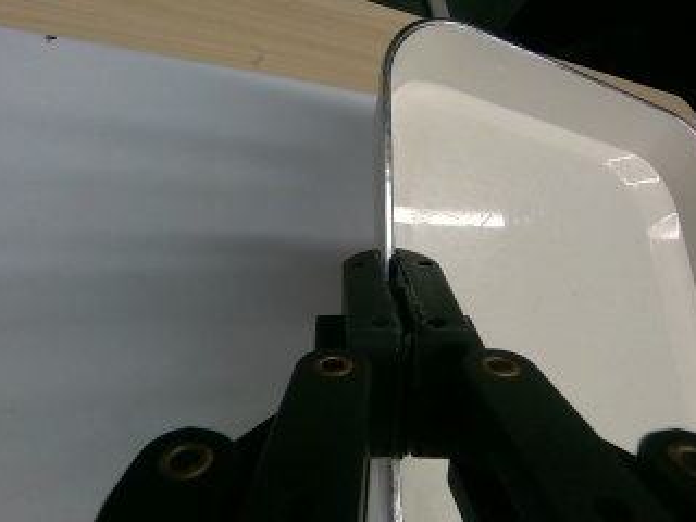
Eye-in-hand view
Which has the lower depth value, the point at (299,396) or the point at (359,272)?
The point at (299,396)
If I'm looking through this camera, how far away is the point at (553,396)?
6.4 cm
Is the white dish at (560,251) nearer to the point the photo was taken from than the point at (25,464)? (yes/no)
No
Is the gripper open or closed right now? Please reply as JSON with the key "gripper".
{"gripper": "closed"}
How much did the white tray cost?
The photo can't tell us what the white tray cost.
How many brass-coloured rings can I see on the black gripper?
There are four brass-coloured rings on the gripper.
